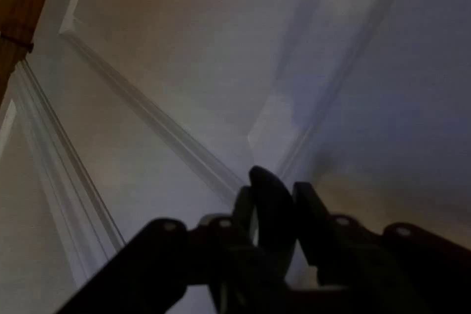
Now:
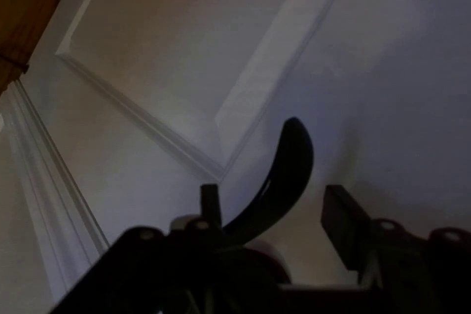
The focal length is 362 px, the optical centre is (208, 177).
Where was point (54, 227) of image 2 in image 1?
[78, 238]
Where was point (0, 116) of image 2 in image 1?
[12, 101]
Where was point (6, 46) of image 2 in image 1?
[7, 24]
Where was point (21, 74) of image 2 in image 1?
[27, 53]
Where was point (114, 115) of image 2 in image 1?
[127, 112]
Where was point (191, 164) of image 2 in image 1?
[218, 183]
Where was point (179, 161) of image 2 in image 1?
[204, 178]
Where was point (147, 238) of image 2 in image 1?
on the gripper
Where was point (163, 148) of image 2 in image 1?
[185, 159]
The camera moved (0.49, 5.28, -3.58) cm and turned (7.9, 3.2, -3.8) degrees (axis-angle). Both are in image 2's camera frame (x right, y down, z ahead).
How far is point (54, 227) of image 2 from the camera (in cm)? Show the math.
Same point in image 1: (78, 238)
Lens distortion: small
With the camera's turn undone = (78, 238) rotated by (-7.9, -3.2, 3.8) degrees = (44, 283)
Parallax in y = 283 − 227 = 56 px
Pixels from centre = 283 − 177 = 106 px
Depth = (focal length × move down − pixels from centre × move ahead) ÷ parallax = (362 × 5.28 − 106 × (-3.58)) ÷ 56 = (1911.36 − (-379.48)) ÷ 56 = 2290.84 ÷ 56 = 40.9 cm
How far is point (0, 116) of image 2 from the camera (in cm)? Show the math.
Same point in image 1: (12, 101)
Lens distortion: small
With the camera's turn undone = (12, 101) rotated by (-7.9, -3.2, 3.8) degrees = (-6, 137)
Parallax in y = 137 − 116 = 21 px
Pixels from centre = 137 − 177 = -40 px
Depth = (focal length × move down − pixels from centre × move ahead) ÷ parallax = (362 × 5.28 − (-40) × (-3.58)) ÷ 21 = (1911.36 − 143.2) ÷ 21 = 1768.16 ÷ 21 = 84.2 cm
